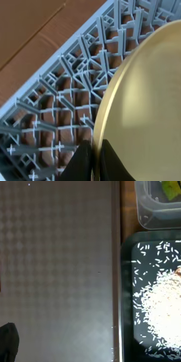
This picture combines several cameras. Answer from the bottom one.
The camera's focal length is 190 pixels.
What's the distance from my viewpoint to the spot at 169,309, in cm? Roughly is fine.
It's 25 centimetres away.

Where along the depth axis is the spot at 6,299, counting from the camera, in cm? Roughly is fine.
Depth: 33 centimetres.

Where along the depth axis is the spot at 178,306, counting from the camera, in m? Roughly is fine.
The camera is 0.24 metres from the spot at 178,306.

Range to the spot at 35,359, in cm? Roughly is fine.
That's 32 centimetres.

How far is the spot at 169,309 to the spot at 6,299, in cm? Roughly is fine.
Roughly 26 centimetres in a straight line.

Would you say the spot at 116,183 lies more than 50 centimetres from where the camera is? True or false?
false

